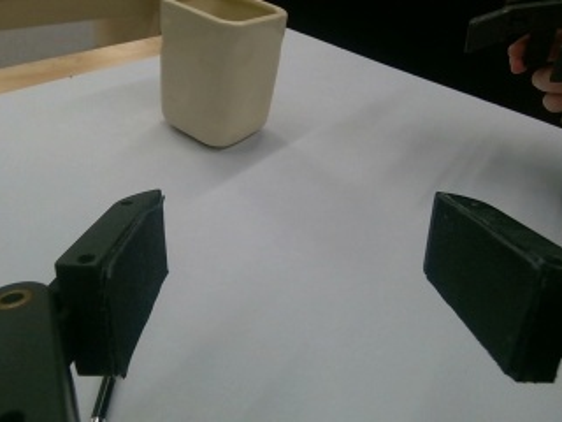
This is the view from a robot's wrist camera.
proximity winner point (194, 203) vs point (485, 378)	point (485, 378)
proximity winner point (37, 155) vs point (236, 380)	point (236, 380)
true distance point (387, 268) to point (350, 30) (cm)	60.5
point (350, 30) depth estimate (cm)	73.4
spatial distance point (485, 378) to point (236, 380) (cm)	14.1
